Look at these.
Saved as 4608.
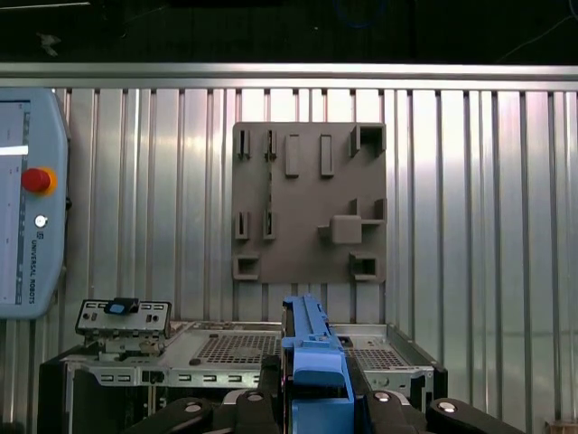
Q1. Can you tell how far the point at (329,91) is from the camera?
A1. 496 mm

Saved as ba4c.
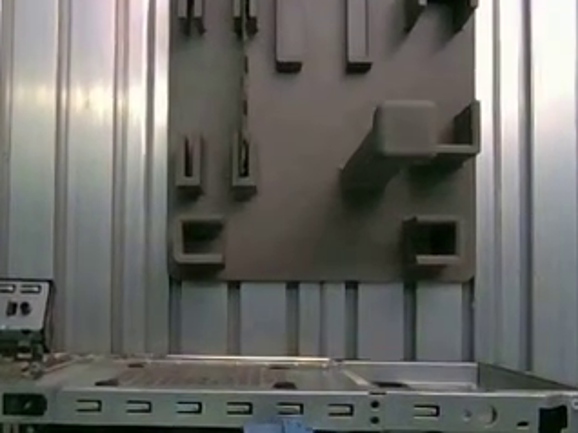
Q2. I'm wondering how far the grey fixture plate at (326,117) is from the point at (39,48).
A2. 203 mm

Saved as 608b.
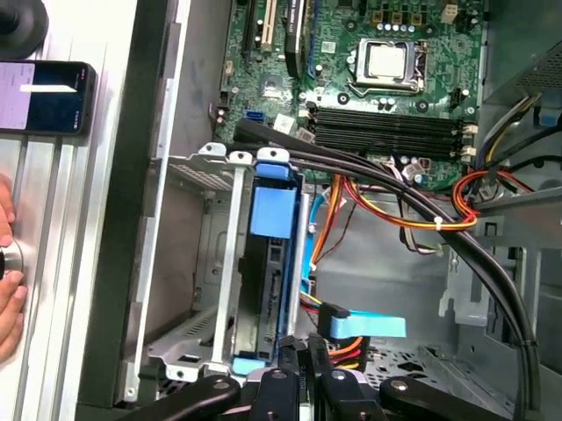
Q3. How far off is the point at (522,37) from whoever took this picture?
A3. 275 mm

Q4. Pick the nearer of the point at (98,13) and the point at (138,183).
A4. The point at (138,183)

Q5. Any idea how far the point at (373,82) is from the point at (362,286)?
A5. 194 mm

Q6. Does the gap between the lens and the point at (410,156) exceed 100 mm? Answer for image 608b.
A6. Yes

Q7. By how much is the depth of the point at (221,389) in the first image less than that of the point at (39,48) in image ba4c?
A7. 180 mm

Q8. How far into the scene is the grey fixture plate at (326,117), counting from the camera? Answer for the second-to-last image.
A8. 492 mm

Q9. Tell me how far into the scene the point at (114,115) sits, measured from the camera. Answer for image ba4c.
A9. 494 mm

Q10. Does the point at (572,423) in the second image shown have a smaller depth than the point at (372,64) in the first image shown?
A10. Yes

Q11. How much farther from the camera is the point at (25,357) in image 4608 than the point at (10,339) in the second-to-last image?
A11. 133 mm

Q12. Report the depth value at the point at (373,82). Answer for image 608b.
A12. 327 mm

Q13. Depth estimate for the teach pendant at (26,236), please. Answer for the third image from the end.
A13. 445 mm

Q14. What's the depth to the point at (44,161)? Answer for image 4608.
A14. 448 mm

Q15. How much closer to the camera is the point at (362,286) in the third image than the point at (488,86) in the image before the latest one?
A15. 179 mm

